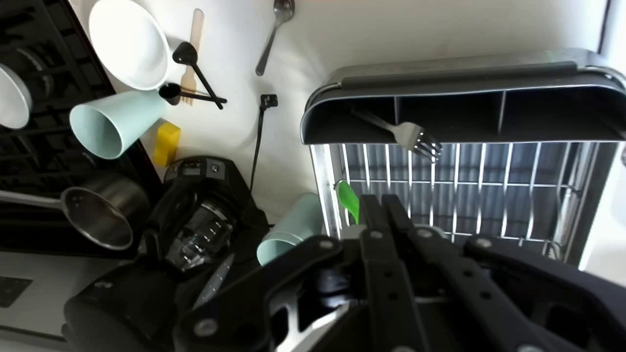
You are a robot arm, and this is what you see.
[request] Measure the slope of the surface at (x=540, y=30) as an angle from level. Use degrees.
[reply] 0
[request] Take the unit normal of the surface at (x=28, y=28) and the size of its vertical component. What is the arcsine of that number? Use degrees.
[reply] 88
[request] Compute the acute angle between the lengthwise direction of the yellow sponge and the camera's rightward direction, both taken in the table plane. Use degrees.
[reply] 66
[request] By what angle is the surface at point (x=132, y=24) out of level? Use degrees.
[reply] 17
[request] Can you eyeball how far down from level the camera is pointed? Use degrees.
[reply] 52
